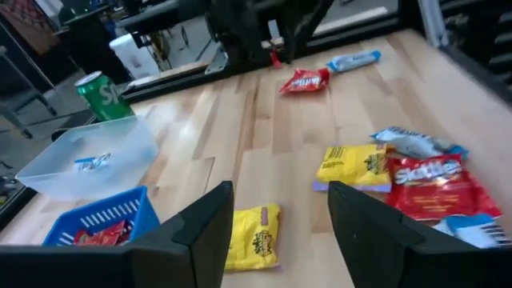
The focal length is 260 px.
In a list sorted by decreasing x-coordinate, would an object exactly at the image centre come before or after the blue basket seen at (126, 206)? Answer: before
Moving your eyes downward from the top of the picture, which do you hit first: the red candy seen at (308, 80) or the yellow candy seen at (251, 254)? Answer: the red candy
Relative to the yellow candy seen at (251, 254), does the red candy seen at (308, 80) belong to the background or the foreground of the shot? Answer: the background
